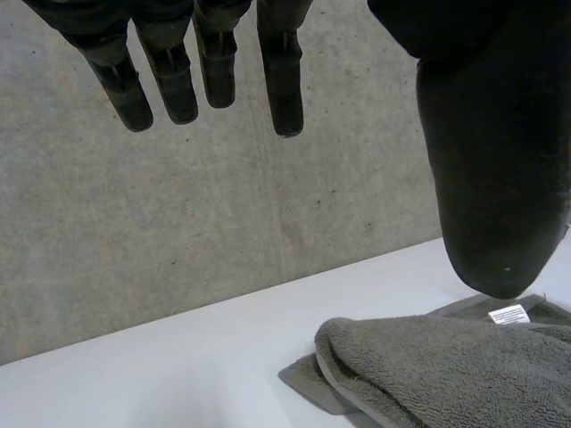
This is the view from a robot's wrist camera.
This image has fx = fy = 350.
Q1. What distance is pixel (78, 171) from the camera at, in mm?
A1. approx. 579 mm

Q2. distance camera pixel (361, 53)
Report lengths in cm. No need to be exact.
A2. approx. 71 cm

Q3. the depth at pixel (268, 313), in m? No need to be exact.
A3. approx. 0.62 m

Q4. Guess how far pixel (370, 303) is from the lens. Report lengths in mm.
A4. approx. 595 mm

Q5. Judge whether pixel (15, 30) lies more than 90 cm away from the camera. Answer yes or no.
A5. no

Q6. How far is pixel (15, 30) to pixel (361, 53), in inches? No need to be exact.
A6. approx. 23 in

